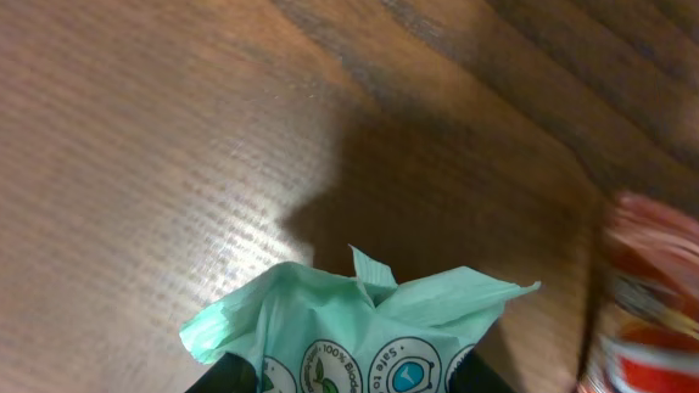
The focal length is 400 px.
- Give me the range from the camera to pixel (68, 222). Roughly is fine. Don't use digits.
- twelve centimetres
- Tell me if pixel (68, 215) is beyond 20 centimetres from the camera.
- no
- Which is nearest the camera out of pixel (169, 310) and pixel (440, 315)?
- pixel (440, 315)
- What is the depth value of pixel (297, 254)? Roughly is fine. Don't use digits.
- twelve centimetres
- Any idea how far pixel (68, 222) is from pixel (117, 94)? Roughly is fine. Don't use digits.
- four centimetres
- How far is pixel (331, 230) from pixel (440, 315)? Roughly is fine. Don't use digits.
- five centimetres
